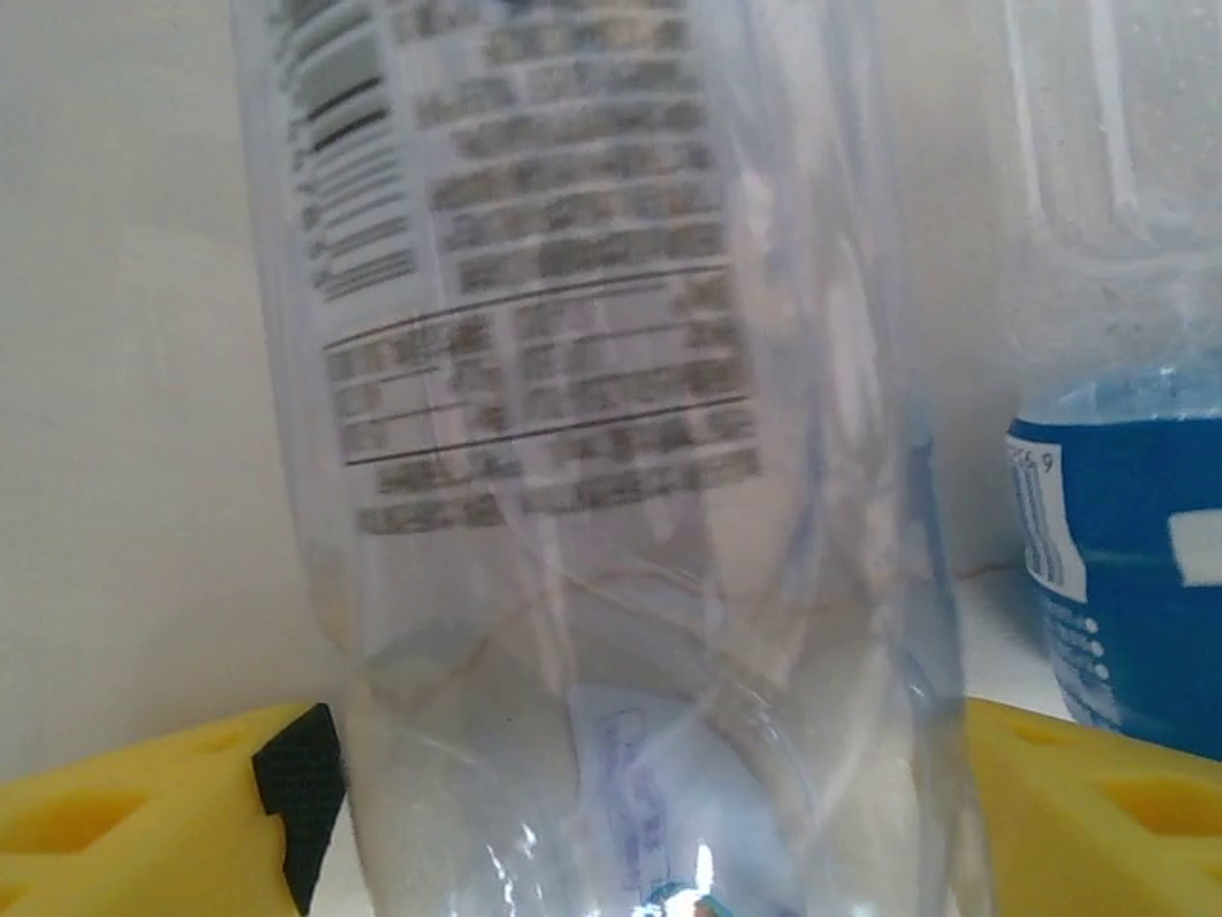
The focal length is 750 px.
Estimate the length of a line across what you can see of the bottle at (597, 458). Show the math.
Physical size ≈ 8.3 cm
Endpoints: (291, 495), (916, 420)
Apparent size = √((916 - 291)² + (495 - 420)²) = 629 px
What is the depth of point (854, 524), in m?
0.10
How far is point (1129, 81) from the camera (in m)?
0.11
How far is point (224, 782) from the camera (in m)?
0.07
